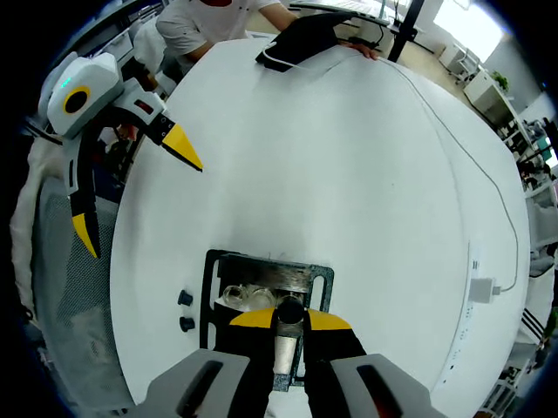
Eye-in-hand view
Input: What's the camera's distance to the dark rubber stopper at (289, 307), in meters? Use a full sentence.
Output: Measured from the camera, the dark rubber stopper at (289, 307) is 0.111 meters away.
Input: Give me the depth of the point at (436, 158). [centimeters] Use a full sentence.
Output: Along the camera's viewing axis, the point at (436, 158) is 21.9 centimeters out.
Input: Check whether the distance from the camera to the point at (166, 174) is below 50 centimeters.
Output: Yes
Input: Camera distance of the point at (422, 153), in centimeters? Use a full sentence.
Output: In this image, the depth of the point at (422, 153) is roughly 21.9 centimeters.
